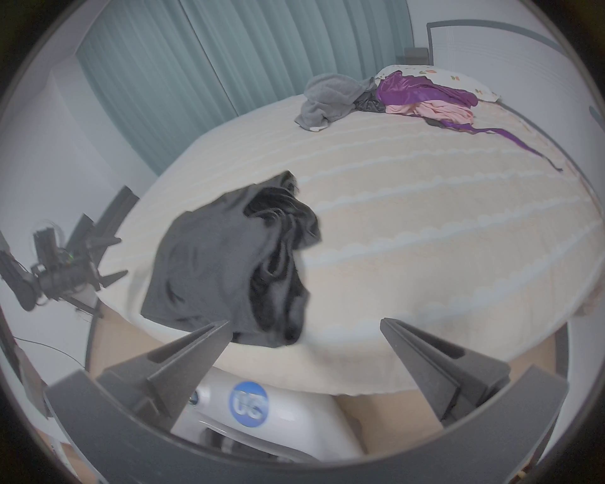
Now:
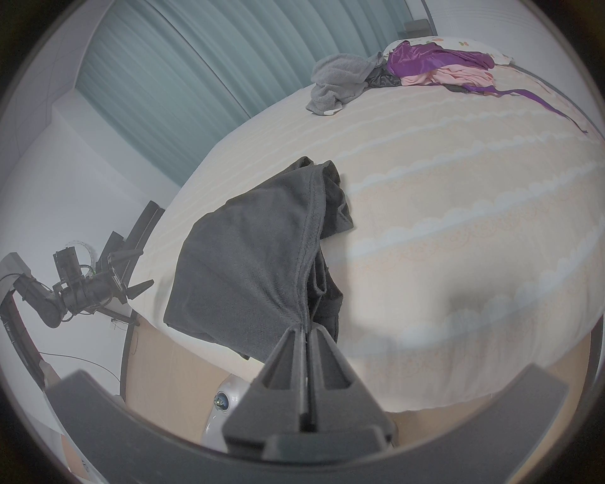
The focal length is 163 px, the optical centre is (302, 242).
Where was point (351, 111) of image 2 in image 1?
[334, 131]
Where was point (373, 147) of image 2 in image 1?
[348, 170]
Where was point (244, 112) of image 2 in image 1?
[233, 109]
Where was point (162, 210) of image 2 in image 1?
[135, 197]
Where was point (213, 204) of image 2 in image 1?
[193, 201]
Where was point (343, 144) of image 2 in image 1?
[323, 163]
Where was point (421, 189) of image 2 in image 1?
[381, 213]
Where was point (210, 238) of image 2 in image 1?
[192, 236]
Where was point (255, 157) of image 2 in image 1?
[239, 160]
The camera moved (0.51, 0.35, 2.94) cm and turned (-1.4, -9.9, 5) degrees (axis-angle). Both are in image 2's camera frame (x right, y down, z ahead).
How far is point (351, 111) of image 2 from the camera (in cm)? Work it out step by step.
Match in image 1: (334, 131)
Lens distortion: too large to triangulate
Depth by eye ≈ 28.7 cm
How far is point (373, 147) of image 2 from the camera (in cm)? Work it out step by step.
Match in image 1: (348, 170)
Lens distortion: too large to triangulate
Depth by eye ≈ 19.1 cm
